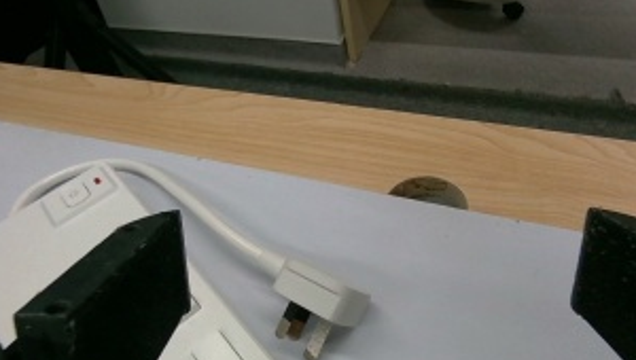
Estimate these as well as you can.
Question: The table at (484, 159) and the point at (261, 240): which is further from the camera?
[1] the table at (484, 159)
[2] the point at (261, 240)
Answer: [1]

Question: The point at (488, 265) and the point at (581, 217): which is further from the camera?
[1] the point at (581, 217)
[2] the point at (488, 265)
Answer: [1]

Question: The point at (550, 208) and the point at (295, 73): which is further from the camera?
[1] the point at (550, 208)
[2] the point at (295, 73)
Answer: [2]

